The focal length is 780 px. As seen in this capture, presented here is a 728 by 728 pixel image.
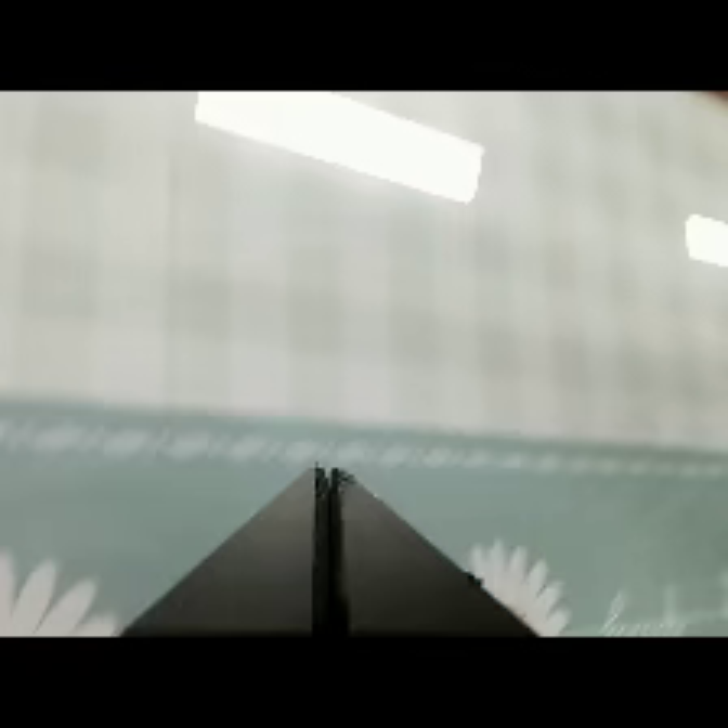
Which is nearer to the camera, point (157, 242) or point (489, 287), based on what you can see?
point (157, 242)

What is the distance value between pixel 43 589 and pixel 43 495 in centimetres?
4.4

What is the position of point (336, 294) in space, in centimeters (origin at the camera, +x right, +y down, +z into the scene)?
(-0.2, -5.4, 50.7)

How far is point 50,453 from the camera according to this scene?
1.259 ft

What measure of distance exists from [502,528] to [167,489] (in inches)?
9.46

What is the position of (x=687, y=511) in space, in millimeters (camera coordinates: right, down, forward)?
(292, 114, 654)

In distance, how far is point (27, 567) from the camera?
0.365m

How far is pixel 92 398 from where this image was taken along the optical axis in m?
0.402

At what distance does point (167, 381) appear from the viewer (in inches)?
16.80

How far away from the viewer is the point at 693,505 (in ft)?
2.167

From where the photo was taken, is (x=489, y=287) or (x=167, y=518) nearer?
(x=167, y=518)

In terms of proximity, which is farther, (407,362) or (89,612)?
(407,362)

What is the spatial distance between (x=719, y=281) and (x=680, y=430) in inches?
7.68

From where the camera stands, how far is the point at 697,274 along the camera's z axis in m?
0.758

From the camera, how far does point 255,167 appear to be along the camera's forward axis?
1.631ft

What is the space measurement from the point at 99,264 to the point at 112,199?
1.65 inches

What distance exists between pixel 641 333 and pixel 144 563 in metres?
0.480

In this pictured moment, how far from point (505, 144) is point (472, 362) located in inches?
8.21

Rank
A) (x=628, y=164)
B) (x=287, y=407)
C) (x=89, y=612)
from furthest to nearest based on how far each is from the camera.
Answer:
(x=628, y=164)
(x=287, y=407)
(x=89, y=612)

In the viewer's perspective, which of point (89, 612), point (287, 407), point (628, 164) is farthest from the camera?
point (628, 164)

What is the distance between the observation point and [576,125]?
2.347 ft

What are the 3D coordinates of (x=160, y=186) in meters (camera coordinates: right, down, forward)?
(-0.104, -0.111, 0.456)

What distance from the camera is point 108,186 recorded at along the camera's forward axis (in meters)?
0.437
